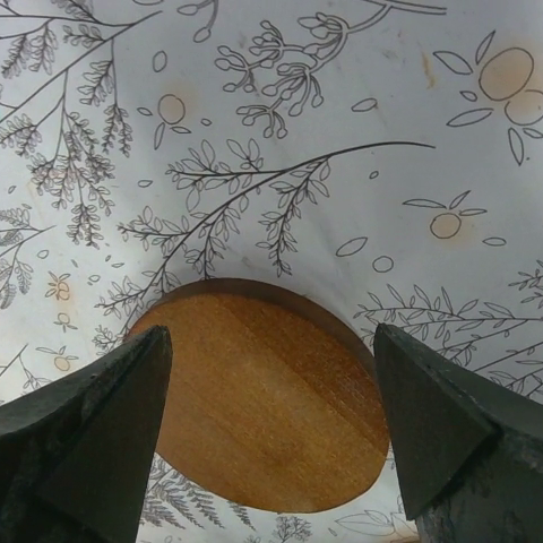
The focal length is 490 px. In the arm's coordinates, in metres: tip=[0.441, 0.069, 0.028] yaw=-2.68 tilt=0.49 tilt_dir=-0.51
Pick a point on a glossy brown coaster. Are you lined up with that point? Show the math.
Glossy brown coaster: at (272, 430)
Spot straight below the gripper: (285, 314)
Error right in the picture ≈ -0.006 m
Error up in the picture ≈ -0.055 m
Picture right, in the arm's axes = (cos(yaw), sin(yaw)) = (cos(-2.68), sin(-2.68)) = (-0.895, -0.445)
Picture up, in the arm's axes = (-sin(yaw), cos(yaw)) = (0.445, -0.895)
Move = error right · picture right + error up · picture up = -0.006 · (-0.895, -0.445) + (-0.055) · (0.445, -0.895) = (-0.019, 0.052) m
New position = tip + move = (0.441, 0.069) + (-0.019, 0.052) = (0.422, 0.121) m
Distance to move = √((-0.019)² + 0.052²) = 0.055 m
Lined up (within 0.02 m)? 0.055 ≥ 0.02, so no
